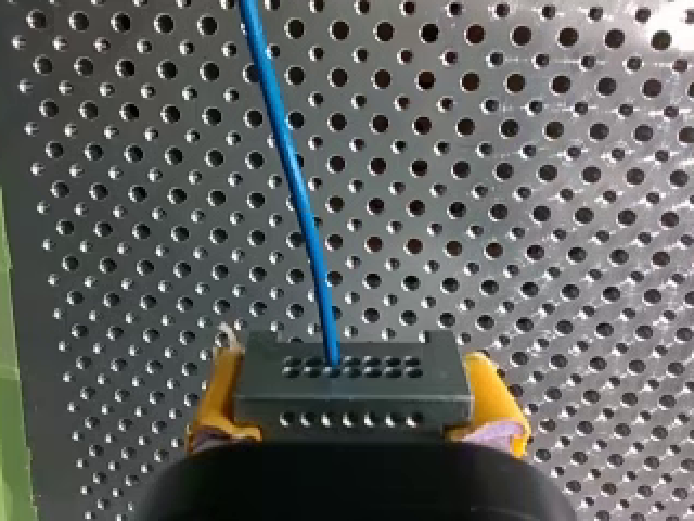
Question: If I'm looking through this camera, how far away is point (504, 48)?
A. 0.20 metres
B. 0.29 metres
Answer: B

Question: What's the length of the vector from point (682, 272) to point (367, 137)?
A. 0.08 metres
B. 0.17 metres
Answer: B

Question: Point (217, 181) — depth?
A. 0.47 metres
B. 0.33 metres
Answer: B

Question: If you stretched a string from point (593, 133) straight to point (217, 181), how long would it be?
A. 0.18 metres
B. 0.37 metres
Answer: A

